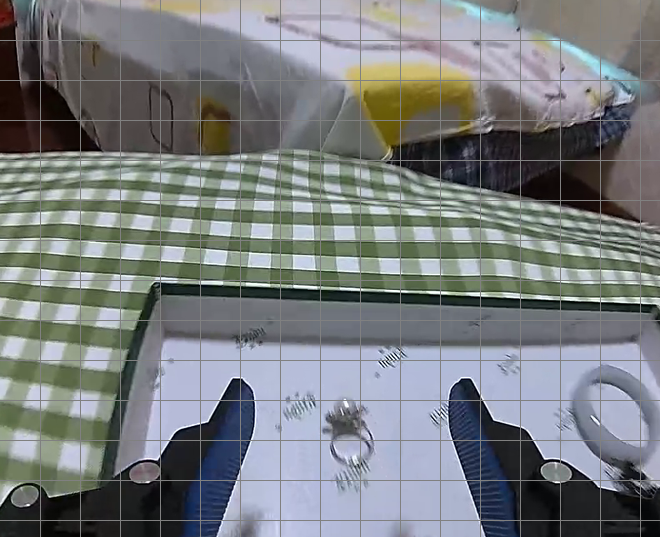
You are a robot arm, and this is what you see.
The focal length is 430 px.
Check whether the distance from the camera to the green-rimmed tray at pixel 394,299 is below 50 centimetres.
Yes.
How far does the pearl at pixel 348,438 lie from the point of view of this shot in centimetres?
18.9 centimetres.
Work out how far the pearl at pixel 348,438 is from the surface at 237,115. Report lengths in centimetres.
44.4 centimetres.
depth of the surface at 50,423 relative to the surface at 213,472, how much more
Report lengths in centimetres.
8.8 centimetres.
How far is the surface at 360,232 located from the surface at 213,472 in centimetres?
24.0 centimetres.
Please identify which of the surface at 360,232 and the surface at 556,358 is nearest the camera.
The surface at 556,358.
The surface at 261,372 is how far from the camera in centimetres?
21.0 centimetres.
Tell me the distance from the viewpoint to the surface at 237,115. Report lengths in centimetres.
51.5 centimetres.
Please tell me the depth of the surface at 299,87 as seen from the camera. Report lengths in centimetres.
43.0 centimetres.
